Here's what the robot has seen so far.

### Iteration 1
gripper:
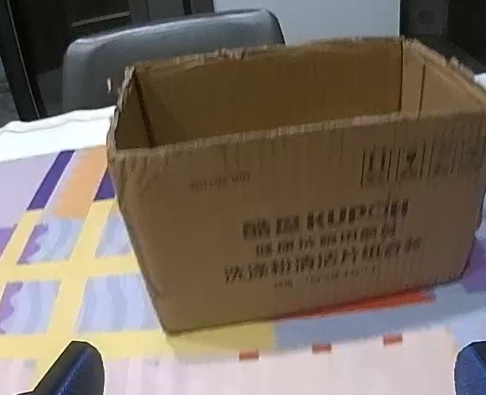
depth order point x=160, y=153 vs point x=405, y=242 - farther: Point x=405, y=242.
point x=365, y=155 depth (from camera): 24.4 centimetres.
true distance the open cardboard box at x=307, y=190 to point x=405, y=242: 8.7 centimetres.
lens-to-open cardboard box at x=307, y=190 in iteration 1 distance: 25.5 centimetres.
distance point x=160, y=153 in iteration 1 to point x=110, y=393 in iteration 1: 17.1 centimetres.

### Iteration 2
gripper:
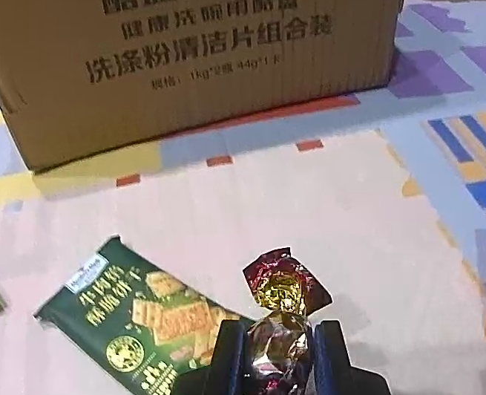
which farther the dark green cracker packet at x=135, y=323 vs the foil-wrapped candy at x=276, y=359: The dark green cracker packet.
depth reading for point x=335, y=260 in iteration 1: 29.1 centimetres.

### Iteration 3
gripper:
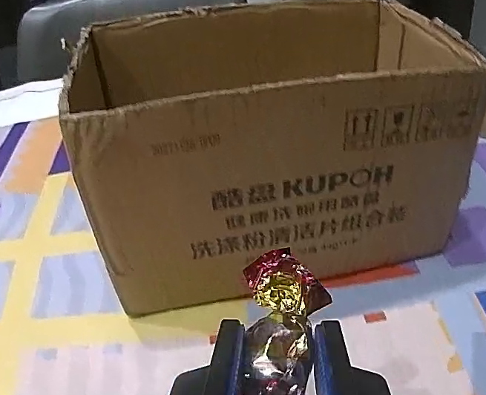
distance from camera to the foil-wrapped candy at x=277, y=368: 10.3 centimetres.

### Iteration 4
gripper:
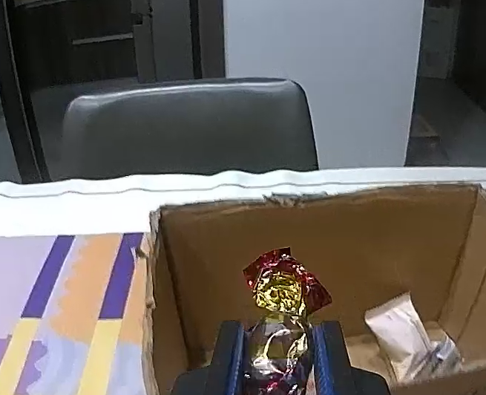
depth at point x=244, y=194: 59.3 centimetres.
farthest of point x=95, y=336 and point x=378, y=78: Point x=378, y=78.
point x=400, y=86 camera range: 135.7 centimetres.
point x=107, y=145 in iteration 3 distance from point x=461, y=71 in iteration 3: 18.3 centimetres.
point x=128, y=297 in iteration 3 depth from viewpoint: 27.6 centimetres.
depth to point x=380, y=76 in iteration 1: 37.2 centimetres.
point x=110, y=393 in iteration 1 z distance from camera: 28.4 centimetres.
